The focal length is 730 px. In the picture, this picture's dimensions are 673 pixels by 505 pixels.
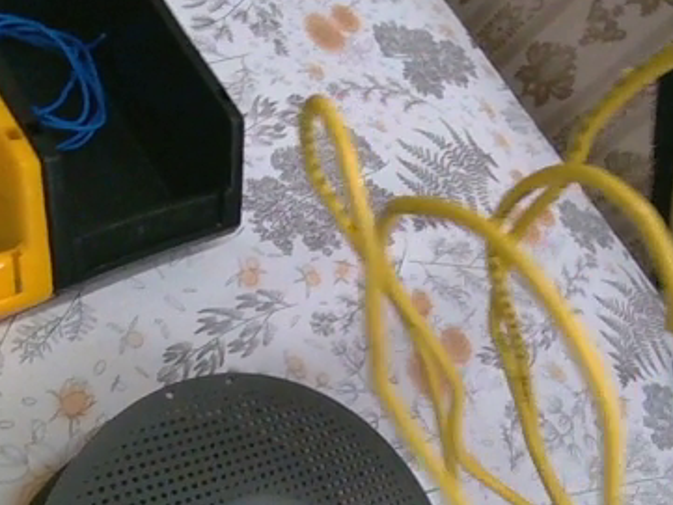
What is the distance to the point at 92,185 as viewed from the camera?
0.41 meters

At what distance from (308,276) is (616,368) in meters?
0.31

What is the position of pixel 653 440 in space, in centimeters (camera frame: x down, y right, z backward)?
(15.7, 26.4, -60.1)

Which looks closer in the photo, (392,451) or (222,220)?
(392,451)

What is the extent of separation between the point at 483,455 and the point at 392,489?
0.16 m

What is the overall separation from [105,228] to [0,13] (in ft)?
0.51

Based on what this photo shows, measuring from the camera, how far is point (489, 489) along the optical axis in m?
0.47

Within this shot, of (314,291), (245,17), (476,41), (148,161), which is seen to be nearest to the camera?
(148,161)

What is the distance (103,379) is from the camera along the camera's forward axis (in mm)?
358

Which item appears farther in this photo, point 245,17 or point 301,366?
point 245,17

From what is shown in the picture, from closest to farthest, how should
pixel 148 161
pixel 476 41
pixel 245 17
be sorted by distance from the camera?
pixel 148 161, pixel 245 17, pixel 476 41

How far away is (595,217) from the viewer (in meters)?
0.74

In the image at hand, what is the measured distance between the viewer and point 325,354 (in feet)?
1.47

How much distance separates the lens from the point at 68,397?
0.34 m

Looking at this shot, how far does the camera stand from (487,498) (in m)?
0.46

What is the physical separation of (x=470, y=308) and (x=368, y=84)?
210mm

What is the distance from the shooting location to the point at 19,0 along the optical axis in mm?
410

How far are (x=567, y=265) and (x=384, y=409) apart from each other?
28.7 cm

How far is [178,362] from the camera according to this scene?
38.7 centimetres

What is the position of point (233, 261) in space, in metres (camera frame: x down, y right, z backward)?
(0.006, -0.063, -0.445)

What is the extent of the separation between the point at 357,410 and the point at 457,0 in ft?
1.82

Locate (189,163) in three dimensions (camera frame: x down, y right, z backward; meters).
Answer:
(-0.051, -0.085, -0.420)

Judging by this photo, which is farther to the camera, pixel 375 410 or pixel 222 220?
pixel 375 410
